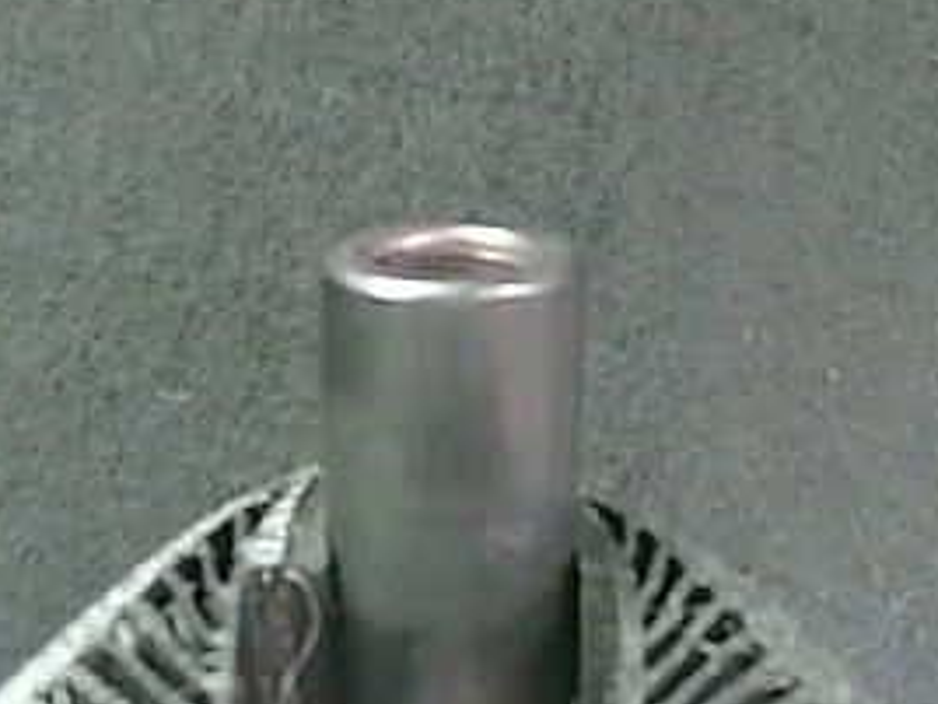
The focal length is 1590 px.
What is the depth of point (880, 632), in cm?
19.9
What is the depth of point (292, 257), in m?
0.202
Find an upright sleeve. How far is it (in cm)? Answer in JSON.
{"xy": [449, 390], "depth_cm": 11.5}
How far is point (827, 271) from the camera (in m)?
0.220
